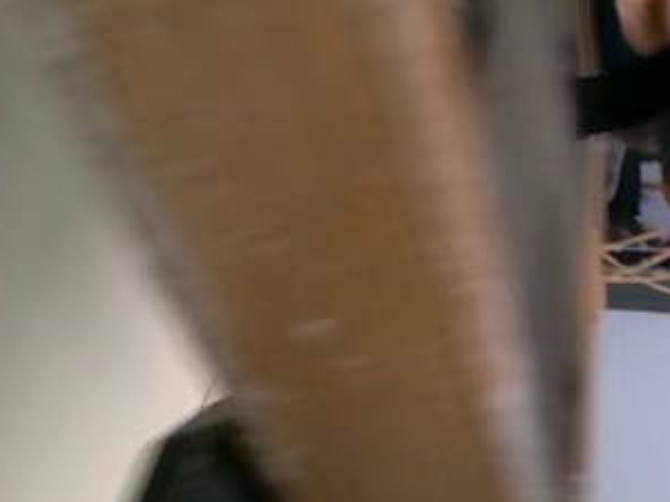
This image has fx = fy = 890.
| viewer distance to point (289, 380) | 75 millimetres |
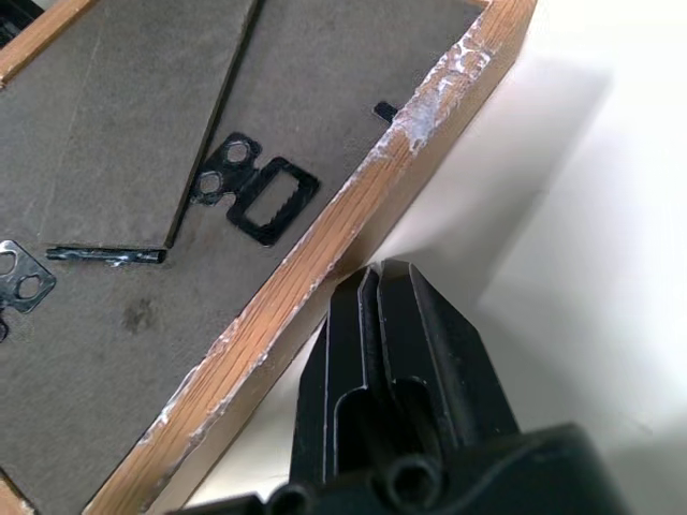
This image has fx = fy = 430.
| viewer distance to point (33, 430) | 91 millimetres |
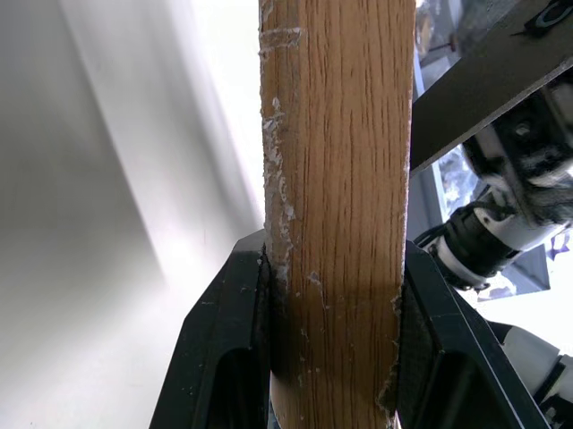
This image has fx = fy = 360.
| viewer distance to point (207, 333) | 61 millimetres |
